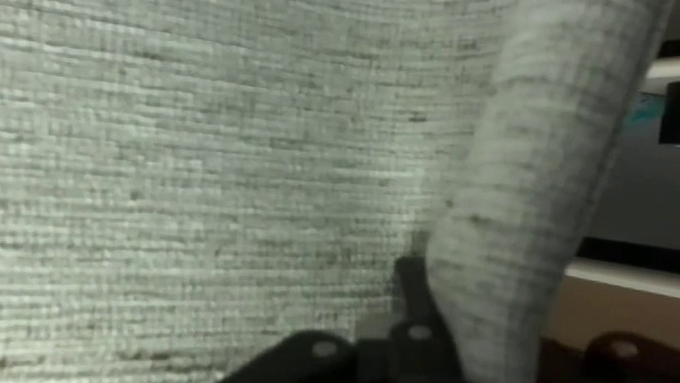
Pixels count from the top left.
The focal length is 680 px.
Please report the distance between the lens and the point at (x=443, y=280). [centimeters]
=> Close to 13.6 centimeters.
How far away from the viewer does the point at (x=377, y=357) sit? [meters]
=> Approximately 0.127 meters.
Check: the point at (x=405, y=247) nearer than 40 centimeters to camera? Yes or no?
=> yes
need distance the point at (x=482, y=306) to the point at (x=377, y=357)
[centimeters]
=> My estimate is 2.2 centimeters.
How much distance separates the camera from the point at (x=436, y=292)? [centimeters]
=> The camera is 14.2 centimeters from the point at (x=436, y=292).
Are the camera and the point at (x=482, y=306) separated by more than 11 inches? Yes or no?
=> no
